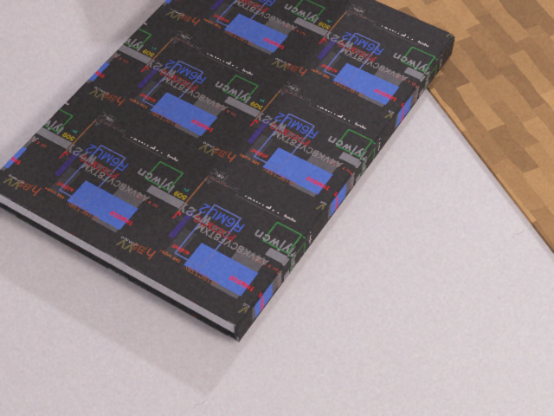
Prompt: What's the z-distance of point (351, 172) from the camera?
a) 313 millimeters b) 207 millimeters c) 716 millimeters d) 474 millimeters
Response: d)

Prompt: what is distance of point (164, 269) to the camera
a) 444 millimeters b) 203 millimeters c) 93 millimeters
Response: a)

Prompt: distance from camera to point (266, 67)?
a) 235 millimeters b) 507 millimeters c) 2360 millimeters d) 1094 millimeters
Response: b)

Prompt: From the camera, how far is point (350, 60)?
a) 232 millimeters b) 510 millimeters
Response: b)

